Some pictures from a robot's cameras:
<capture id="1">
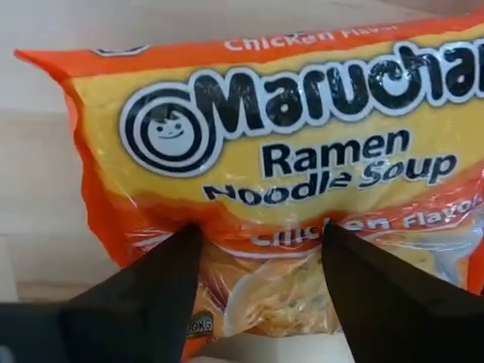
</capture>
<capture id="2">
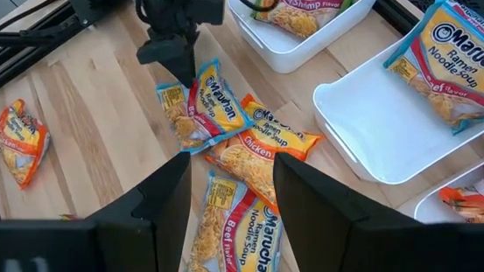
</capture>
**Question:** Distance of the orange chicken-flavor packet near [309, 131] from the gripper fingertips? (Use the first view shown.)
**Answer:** ~4.5 cm.

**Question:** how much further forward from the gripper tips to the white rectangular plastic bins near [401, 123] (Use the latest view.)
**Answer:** ~25.7 cm.

